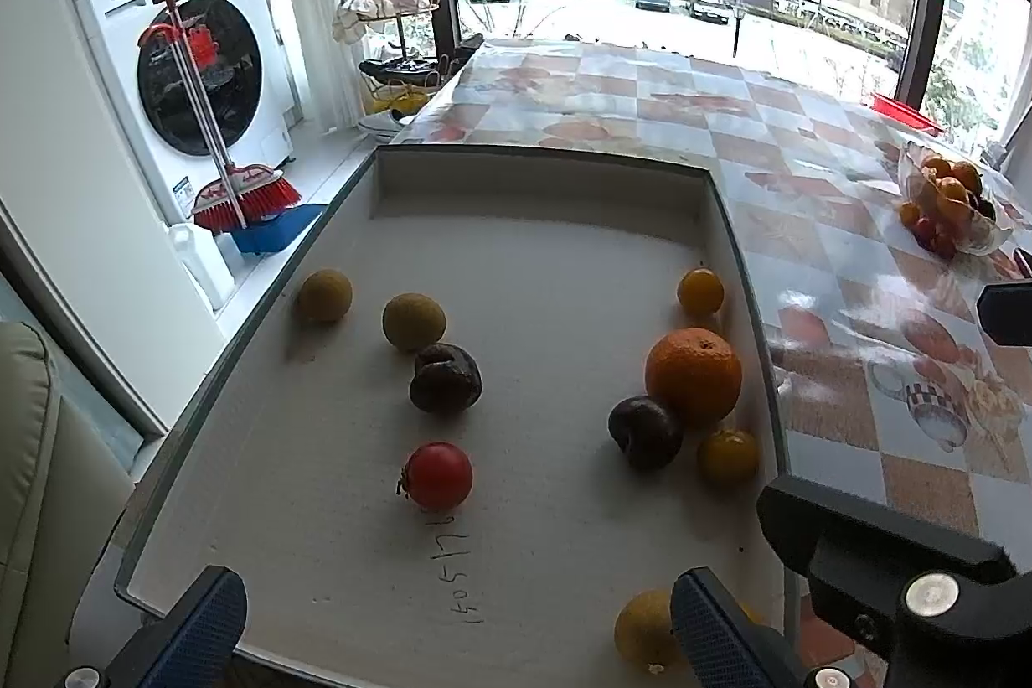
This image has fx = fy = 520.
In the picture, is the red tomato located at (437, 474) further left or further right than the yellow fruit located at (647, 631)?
Left
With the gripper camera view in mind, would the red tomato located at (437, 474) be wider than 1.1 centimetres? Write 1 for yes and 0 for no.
1
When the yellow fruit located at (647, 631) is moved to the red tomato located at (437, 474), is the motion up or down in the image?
Up
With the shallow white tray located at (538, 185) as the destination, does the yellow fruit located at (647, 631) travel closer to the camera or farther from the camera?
Farther
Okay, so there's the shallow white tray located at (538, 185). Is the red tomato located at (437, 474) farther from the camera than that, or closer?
Closer
